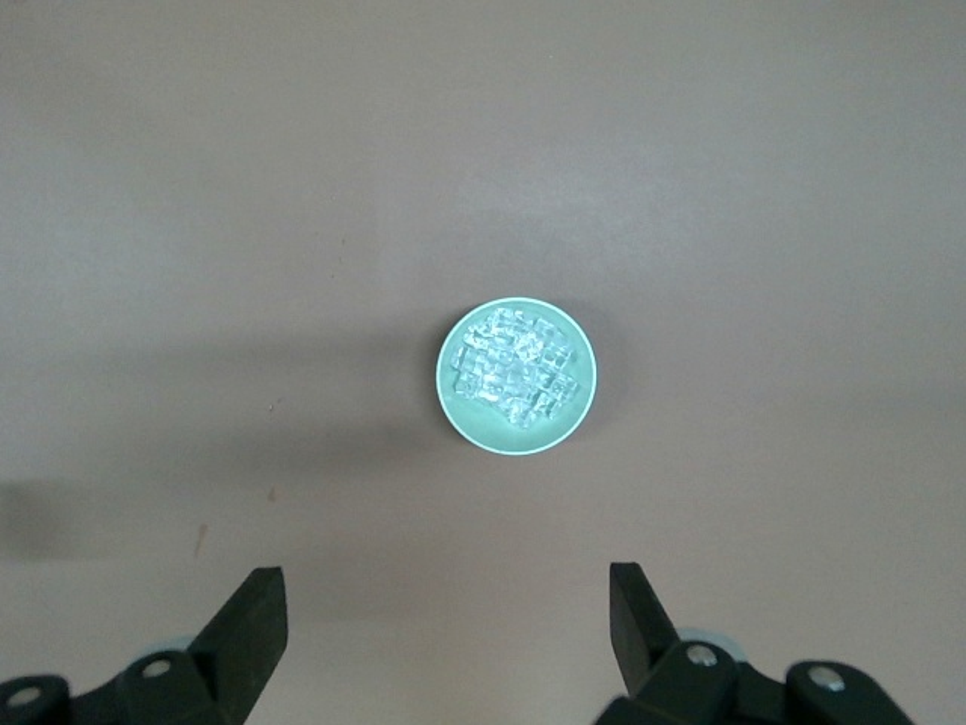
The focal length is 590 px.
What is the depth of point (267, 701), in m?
0.599
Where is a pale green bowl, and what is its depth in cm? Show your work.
Position in the image: (480, 423)
Edge pixels: (436, 376), (595, 376)
Span in pixels = 595 - 436 = 159 px
Real span ≈ 13.5 cm
Depth = focal length × real span / span in pixels = 590 × 13.5 / 159 = 50.1 cm
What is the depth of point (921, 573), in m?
0.583
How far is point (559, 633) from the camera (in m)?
0.589
